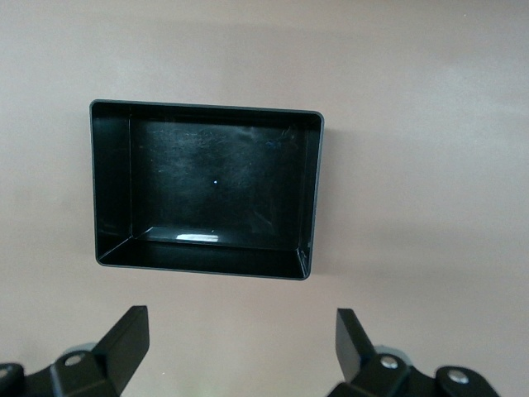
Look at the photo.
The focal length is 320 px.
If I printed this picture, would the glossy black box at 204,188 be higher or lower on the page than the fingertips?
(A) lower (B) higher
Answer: (B)
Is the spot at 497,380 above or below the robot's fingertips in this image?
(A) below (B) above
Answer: (A)
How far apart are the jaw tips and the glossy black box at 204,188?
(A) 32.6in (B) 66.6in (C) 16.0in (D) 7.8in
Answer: (C)
